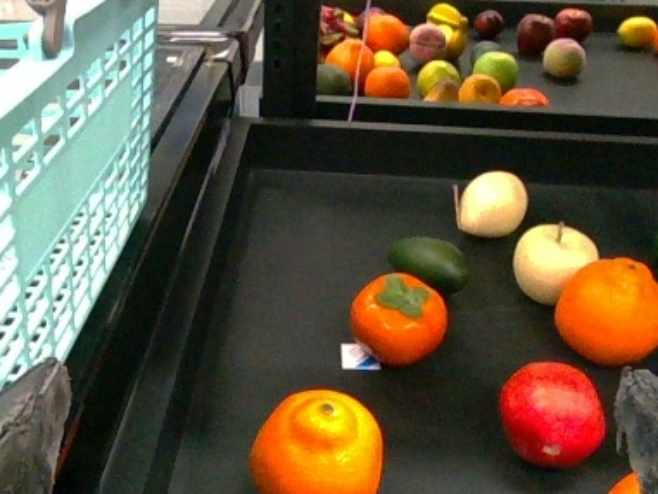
**Find the difference in distance from the camera, point [432, 64] versus point [382, 379]. I need it in metres.**
0.557 m

**Find the difference in distance from the camera, point [389, 270] versus point [306, 493]. I need it in metres.**
0.312 m

**Find the difference in distance from the camera, point [448, 284] versus point [358, 489]. I need it in metres.**
0.263 m

**Give me the range from the camera to point [125, 173]. I need it in metres.**
0.468 m

**Quick check: how far is point [389, 270] from point [432, 64]? I need it in metres.**
0.550 m

**Measure point [448, 284] to point [125, 173], straight line. I need it in metres.**
0.395 m

